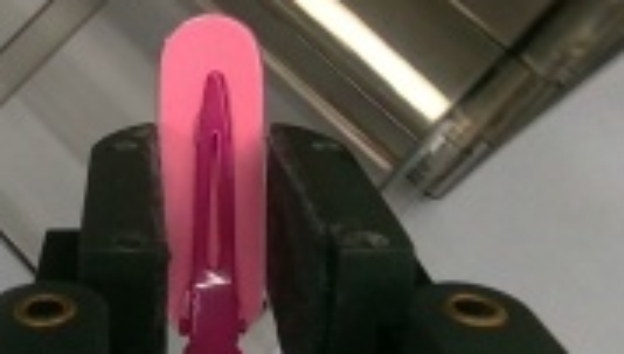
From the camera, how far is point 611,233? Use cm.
Roughly 19.8 centimeters.
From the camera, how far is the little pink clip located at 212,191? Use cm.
Roughly 9.3 centimeters.
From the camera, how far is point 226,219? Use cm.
Roughly 9.5 centimeters.
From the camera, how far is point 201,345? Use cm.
Roughly 9.1 centimeters.
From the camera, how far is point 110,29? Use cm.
Roughly 19.7 centimeters.
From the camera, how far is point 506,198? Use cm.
Roughly 19.7 centimeters.
